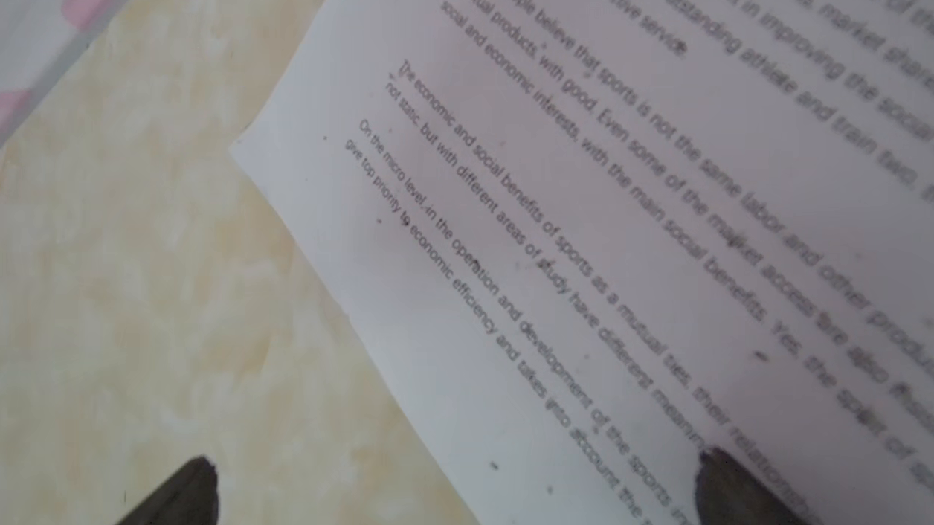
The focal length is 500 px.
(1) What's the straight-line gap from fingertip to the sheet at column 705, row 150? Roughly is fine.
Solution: 0.08 m
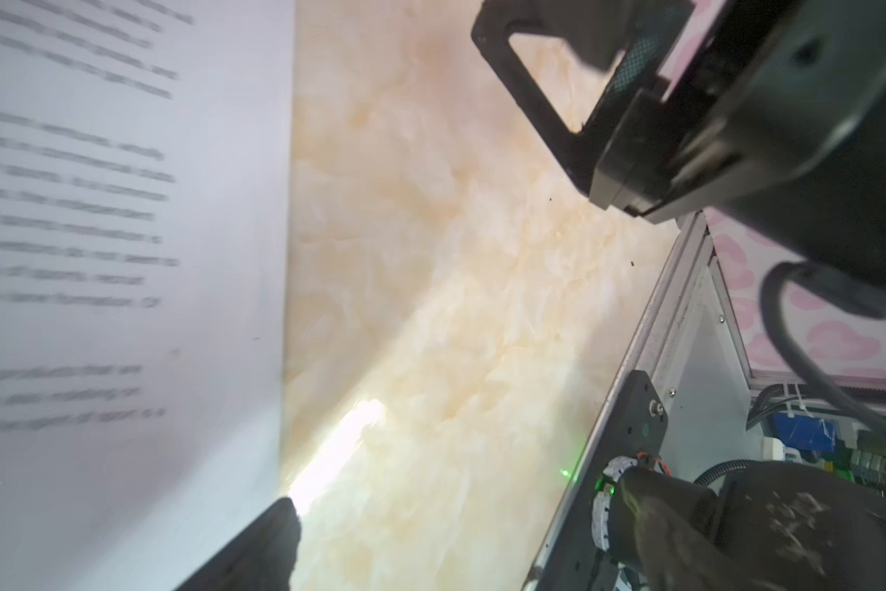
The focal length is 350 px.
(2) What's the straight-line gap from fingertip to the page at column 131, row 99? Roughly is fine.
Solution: 0.15 m
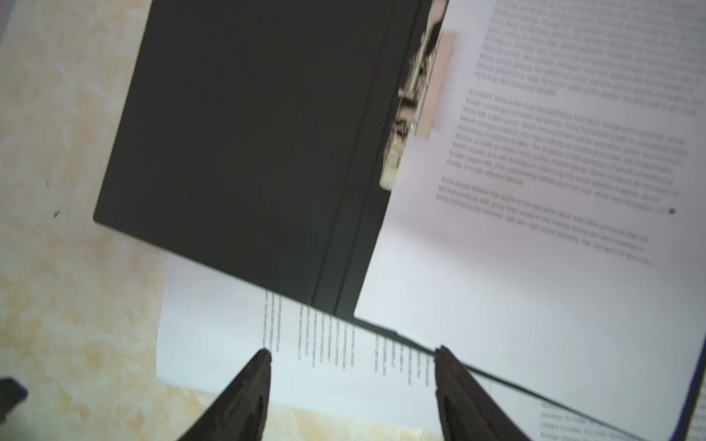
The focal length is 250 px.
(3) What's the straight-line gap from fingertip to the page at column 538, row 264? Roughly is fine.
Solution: 0.16 m
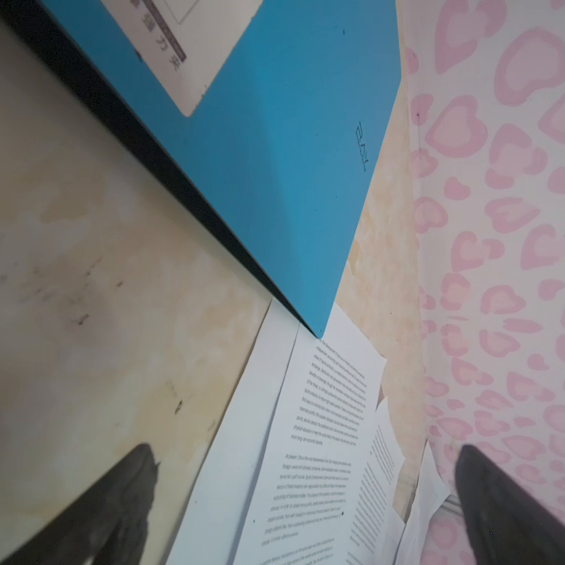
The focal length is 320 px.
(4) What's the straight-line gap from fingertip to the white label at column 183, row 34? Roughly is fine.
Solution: 0.14 m
